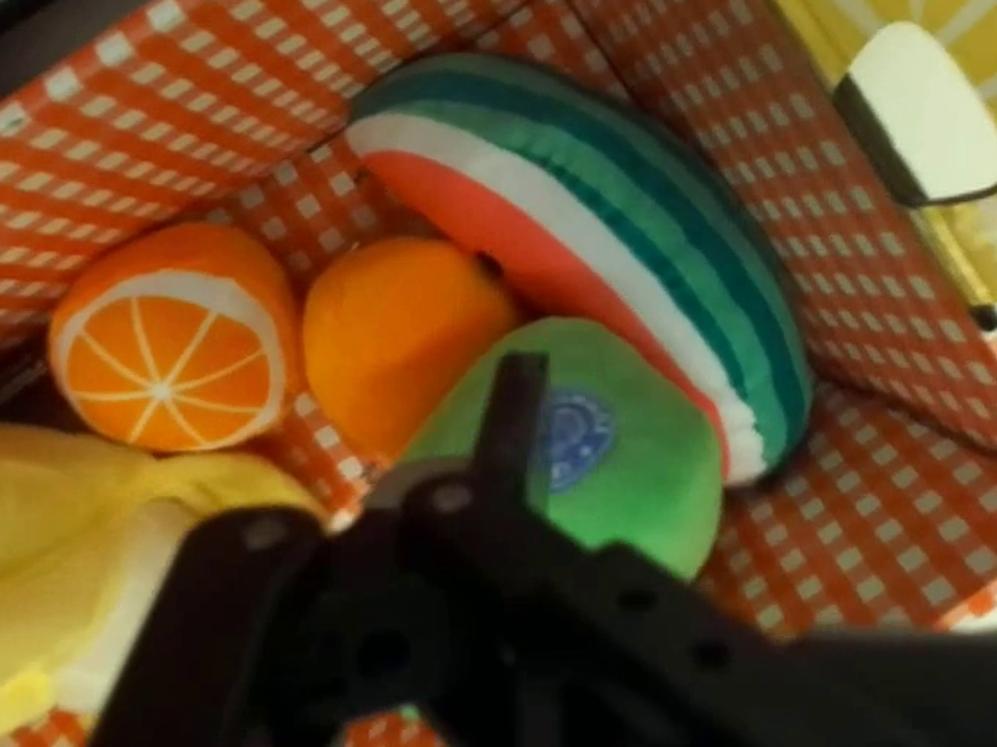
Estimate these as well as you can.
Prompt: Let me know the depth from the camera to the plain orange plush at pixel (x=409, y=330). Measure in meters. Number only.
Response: 0.231

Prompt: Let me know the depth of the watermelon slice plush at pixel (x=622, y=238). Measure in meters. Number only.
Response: 0.218

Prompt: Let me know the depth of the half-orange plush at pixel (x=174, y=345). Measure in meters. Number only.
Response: 0.234

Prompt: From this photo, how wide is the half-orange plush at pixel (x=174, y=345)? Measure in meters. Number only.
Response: 0.054

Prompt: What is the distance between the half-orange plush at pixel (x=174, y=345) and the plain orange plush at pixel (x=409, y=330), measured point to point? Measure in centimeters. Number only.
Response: 5.2

